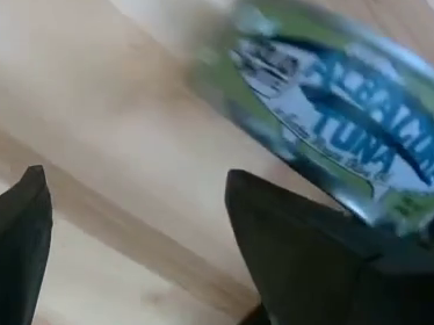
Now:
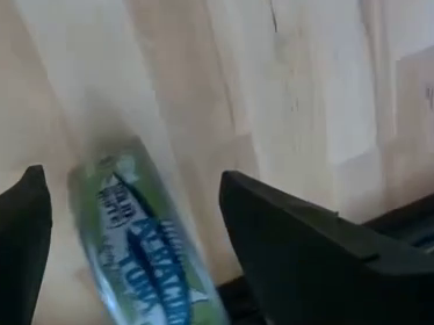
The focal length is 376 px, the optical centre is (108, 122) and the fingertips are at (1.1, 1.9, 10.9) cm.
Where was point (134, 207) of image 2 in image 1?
[291, 55]
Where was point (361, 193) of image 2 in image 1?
out of view
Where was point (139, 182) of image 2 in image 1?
[282, 26]
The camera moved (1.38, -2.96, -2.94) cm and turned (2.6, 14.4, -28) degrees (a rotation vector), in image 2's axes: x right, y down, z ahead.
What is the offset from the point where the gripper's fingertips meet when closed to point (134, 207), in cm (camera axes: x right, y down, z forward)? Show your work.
Same point in image 1: (291, 55)
Lens distortion: small
Corrected for the turn = (291, 55) rotated by (-2.6, -14.4, 28) degrees = (193, 141)
Parallax in y = 141 - 207 = -66 px
Pixels from centre = 141 - 122 = 19 px
Depth = (focal length * move down - pixels from centre * move ahead) / parallax = (376 * (-2.96) - 19 * (-2.94)) / (-66) = (-1112.96 - (-55.86)) / (-66) = -1057.1 / (-66) = 16.0 cm
Right of the camera = (x - centre x) * depth / focal length = (134 - 108) * 16.0 / 376 = 1.1 cm
Down from the camera = (y - centre y) * depth / focal length = (207 - 122) * 16.0 / 376 = 3.6 cm
Offset = (right, down, depth) - fingertips = (1.1, 3.6, 16.0) - (1.1, 1.9, 10.9) = (0.0, 1.7, 5.1) cm
Would the fingertips close on that exact spot? no
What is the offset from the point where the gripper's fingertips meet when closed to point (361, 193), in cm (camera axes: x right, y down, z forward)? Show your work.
Same point in image 1: out of view, so can't triangulate
Estimated depth: about 23.6 cm
Right of the camera: about 16.1 cm
Down from the camera: about 4.5 cm
Offset = (right, down, depth) - fingertips = (16.1, 4.5, 23.6) - (1.1, 1.9, 10.9) = (15.0, 2.6, 12.7) cm
Would the fingertips close on that exact spot? no
